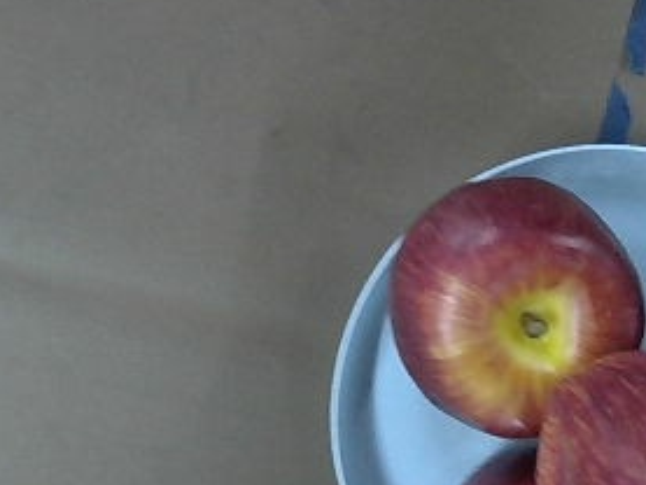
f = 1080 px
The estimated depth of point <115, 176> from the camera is 37 cm.
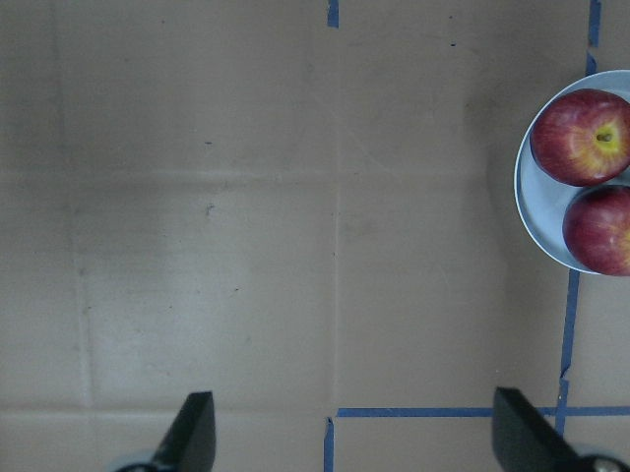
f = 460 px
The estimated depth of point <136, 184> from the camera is 43 cm.
